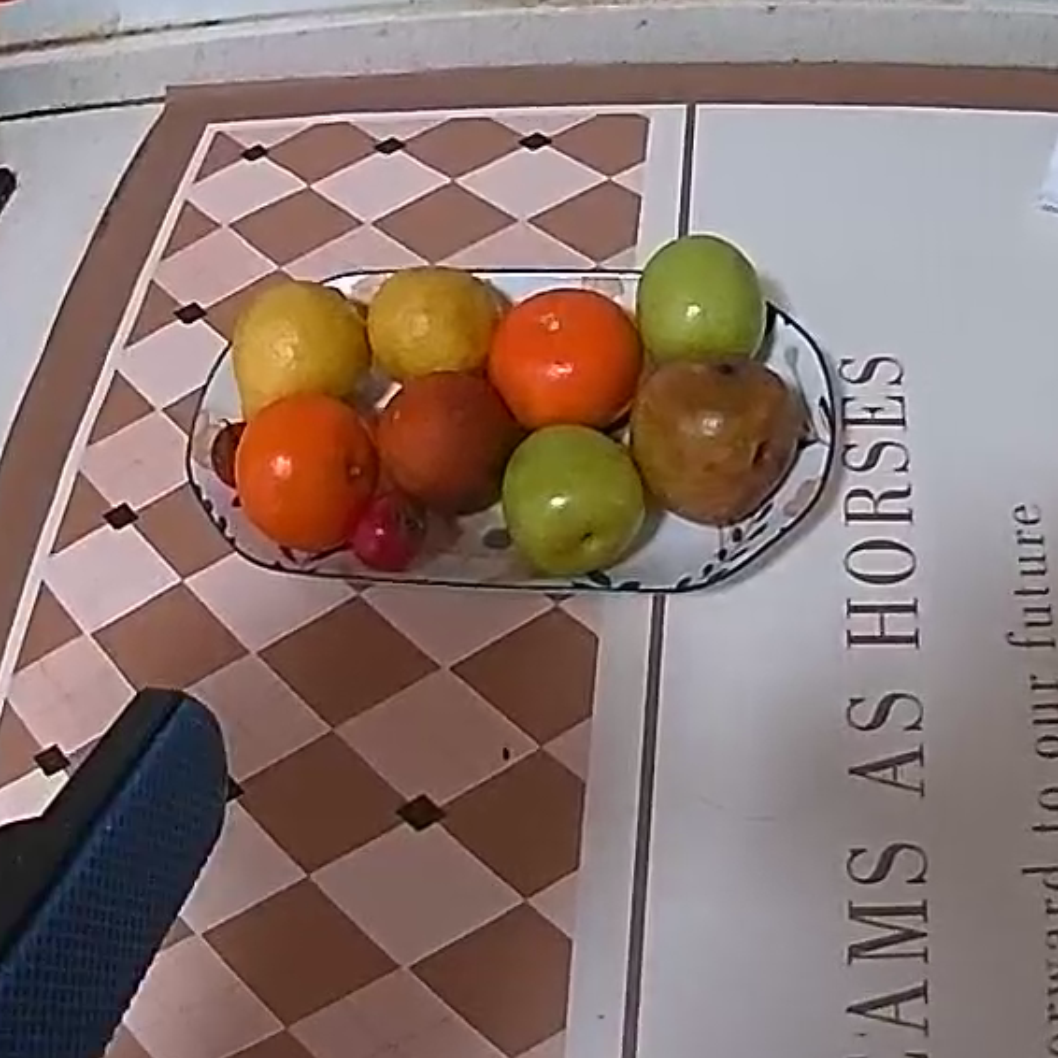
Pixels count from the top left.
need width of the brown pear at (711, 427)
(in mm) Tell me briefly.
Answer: Maybe 65 mm.
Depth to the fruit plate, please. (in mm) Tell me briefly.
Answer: About 450 mm.
